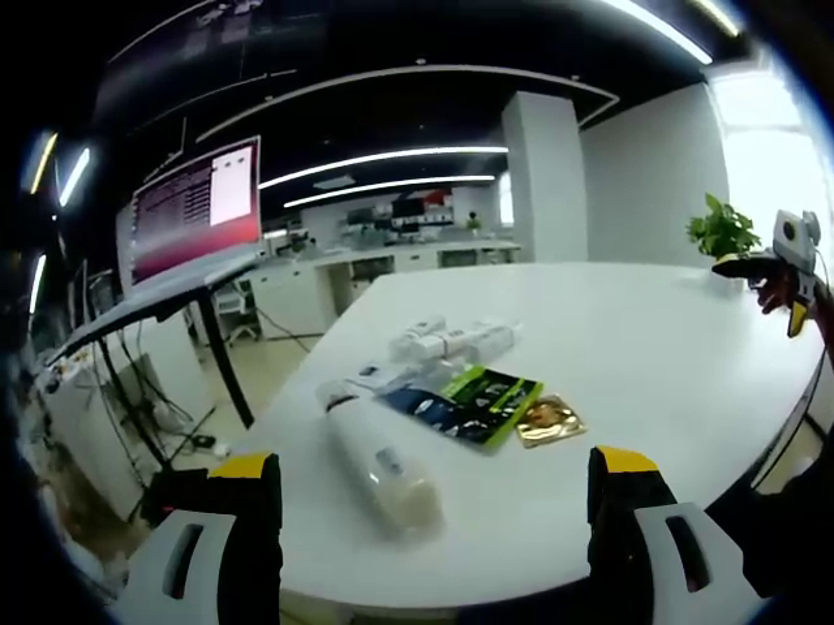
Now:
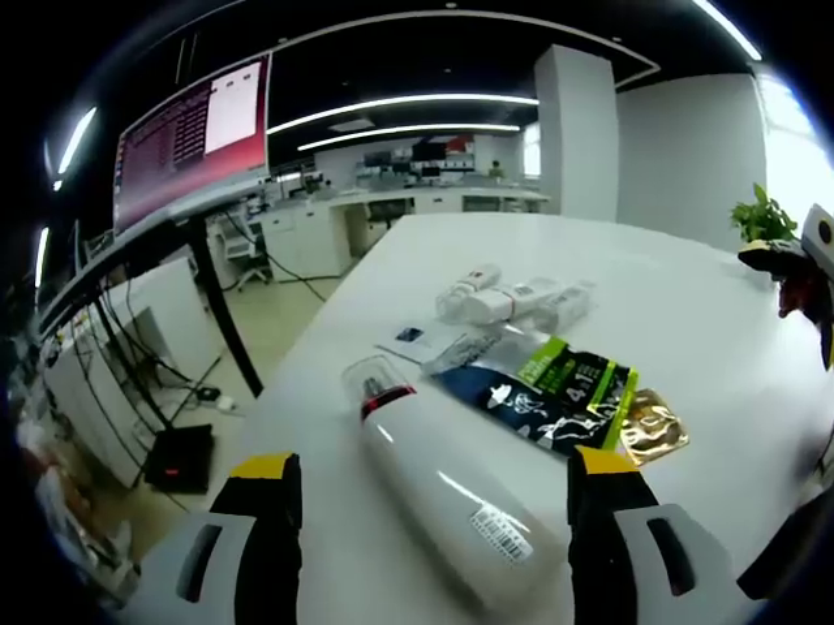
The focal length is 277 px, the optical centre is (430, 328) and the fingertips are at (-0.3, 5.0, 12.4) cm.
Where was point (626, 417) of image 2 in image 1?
[523, 415]
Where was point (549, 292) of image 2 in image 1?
[477, 332]
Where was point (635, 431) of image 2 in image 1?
[530, 424]
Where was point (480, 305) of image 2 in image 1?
[419, 346]
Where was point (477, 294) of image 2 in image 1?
[419, 339]
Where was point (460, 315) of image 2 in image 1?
[407, 356]
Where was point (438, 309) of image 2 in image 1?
[391, 352]
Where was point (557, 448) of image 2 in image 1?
[460, 435]
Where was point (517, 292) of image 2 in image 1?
[450, 334]
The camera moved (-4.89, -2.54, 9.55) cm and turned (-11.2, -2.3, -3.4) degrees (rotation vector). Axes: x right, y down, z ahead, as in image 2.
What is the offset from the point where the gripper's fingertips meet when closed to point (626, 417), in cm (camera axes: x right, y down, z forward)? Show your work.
In image 1: (523, 415)
Lens distortion: too large to triangulate
Depth by eye ≈ 15.9 cm
Right of the camera ≈ 14.5 cm
Down from the camera ≈ 6.6 cm
From the fingertips = (right, down, depth) − fingertips = (14.5, 6.6, 15.9) − (-0.3, 5.0, 12.4) = (14.8, 1.6, 3.5) cm
Is that point where the fingertips would close? no
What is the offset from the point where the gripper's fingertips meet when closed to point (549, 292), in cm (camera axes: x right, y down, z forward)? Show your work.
In image 1: (477, 332)
Lens distortion: too large to triangulate
Depth by eye ≈ 28.9 cm
Right of the camera ≈ 13.4 cm
Down from the camera ≈ -4.1 cm
From the fingertips = (right, down, depth) − fingertips = (13.4, -4.1, 28.9) − (-0.3, 5.0, 12.4) = (13.7, -9.1, 16.5) cm
Is that point where the fingertips would close? no
